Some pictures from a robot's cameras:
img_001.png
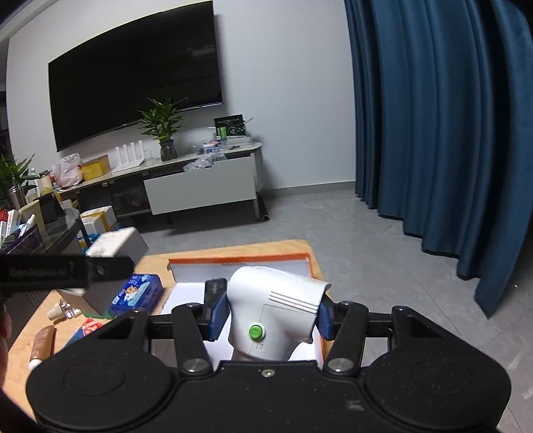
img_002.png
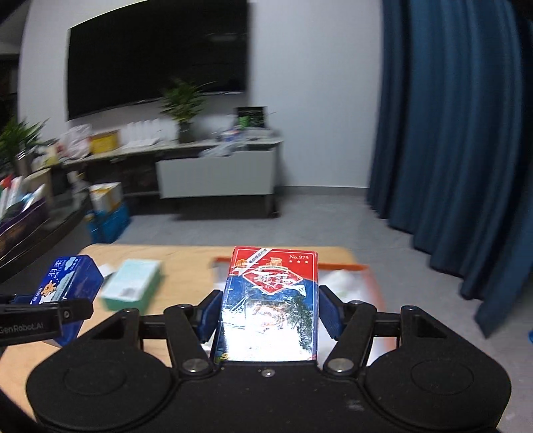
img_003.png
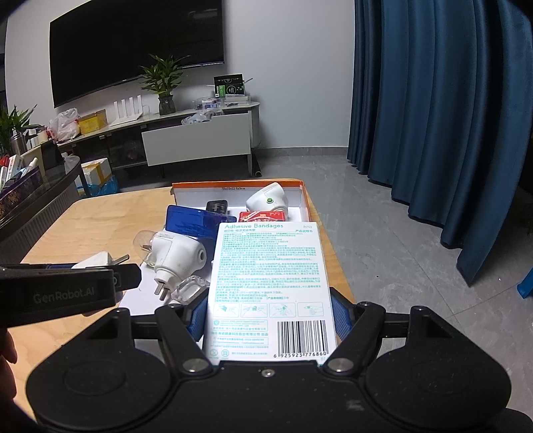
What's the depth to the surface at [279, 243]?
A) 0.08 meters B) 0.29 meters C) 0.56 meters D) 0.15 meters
D)
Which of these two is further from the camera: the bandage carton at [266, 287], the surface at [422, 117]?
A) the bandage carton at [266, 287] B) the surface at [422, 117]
B)
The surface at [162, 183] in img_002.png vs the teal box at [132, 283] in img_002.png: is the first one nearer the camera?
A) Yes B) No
B)
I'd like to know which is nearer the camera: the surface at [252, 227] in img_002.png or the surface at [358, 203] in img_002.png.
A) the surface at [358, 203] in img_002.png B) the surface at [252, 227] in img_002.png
B)
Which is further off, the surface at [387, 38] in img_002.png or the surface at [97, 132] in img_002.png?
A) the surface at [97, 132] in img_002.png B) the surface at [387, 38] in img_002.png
A)
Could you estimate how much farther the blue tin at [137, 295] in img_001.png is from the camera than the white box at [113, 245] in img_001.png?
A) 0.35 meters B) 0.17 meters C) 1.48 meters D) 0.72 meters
B)
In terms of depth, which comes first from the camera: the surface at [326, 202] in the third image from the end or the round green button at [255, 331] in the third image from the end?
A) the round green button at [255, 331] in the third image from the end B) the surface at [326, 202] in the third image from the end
A)
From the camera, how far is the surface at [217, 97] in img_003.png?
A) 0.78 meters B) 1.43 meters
B)
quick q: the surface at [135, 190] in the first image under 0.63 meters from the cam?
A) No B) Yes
A)
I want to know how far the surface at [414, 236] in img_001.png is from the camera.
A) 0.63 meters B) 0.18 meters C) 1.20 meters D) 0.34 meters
C)
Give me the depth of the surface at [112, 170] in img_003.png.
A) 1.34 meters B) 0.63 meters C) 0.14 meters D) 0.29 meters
A)
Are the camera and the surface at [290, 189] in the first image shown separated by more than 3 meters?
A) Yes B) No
B)
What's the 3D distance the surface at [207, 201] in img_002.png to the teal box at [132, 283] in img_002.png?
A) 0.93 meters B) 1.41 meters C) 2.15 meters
B)
